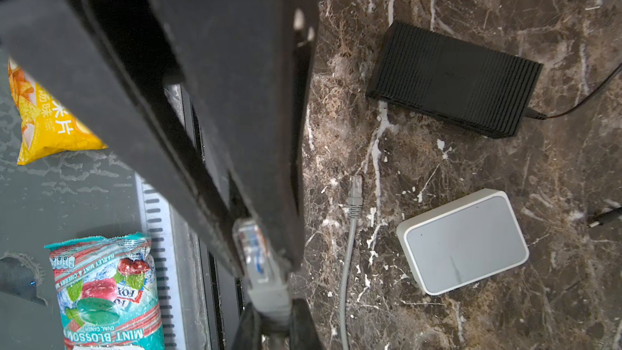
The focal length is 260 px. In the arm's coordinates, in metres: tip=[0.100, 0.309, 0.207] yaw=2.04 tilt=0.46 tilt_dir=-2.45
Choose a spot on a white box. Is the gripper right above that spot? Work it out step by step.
White box: pixel (465, 246)
Spot straight below the gripper: (273, 314)
Offset right in the image ≈ 0.170 m
Offset up in the image ≈ -0.026 m (measured parallel to the ground, though from here the point appears above the landing spot)
Image right, in the arm's axes = (cos(yaw), sin(yaw)) = (cos(2.04), sin(2.04)) = (-0.452, 0.892)
Image up, in the arm's axes = (-sin(yaw), cos(yaw)) = (-0.892, -0.452)
Move = offset right · image right + offset up · image up = 0.170 · (-0.452, 0.892) + (-0.026) · (-0.892, -0.452) = (-0.054, 0.163) m
Goal = tip + move = (0.100, 0.309) + (-0.054, 0.163) = (0.046, 0.472) m
Distance to move = √((-0.054)² + 0.163²) = 0.172 m
Lined up (within 0.02 m)? 0.172 ≥ 0.02, so no
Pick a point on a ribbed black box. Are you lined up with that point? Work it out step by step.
Ribbed black box: pixel (457, 80)
Spot straight below the gripper: (273, 314)
Offset right in the image ≈ 0.158 m
Offset up in the image ≈ 0.125 m
Image right, in the arm's axes = (cos(yaw), sin(yaw)) = (cos(2.04), sin(2.04)) = (-0.452, 0.892)
Image up, in the arm's axes = (-sin(yaw), cos(yaw)) = (-0.892, -0.452)
Move = offset right · image right + offset up · image up = 0.158 · (-0.452, 0.892) + 0.125 · (-0.892, -0.452) = (-0.183, 0.084) m
Goal = tip + move = (0.100, 0.309) + (-0.183, 0.084) = (-0.083, 0.393) m
Distance to move = √((-0.183)² + 0.084²) = 0.201 m
Lined up (within 0.02 m)? 0.201 ≥ 0.02, so no
